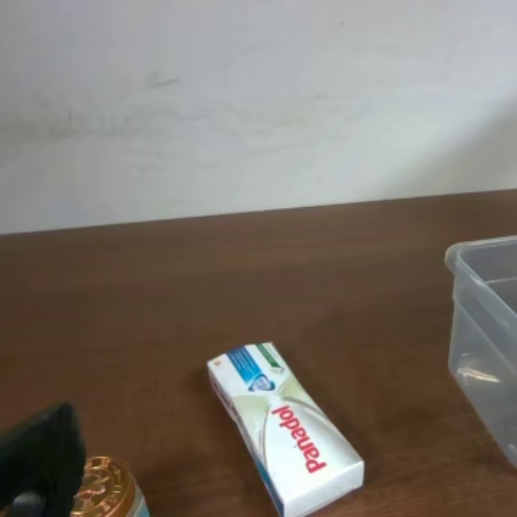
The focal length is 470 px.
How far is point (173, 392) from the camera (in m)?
0.34
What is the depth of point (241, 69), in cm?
55.1
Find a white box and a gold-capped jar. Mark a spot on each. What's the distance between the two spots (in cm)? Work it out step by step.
White box: at (308, 460), depth: about 26.0 cm
Gold-capped jar: at (111, 497), depth: about 21.5 cm
Gap across the image: about 9.1 cm
Depth gap = 26.0 - 21.5 = 4.5 cm
Total distance = sqrt(gap across the image^2 + depth gap^2) = sqrt(9.1^2 + 4.5^2) = 10.2 cm
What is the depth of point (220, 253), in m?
0.53
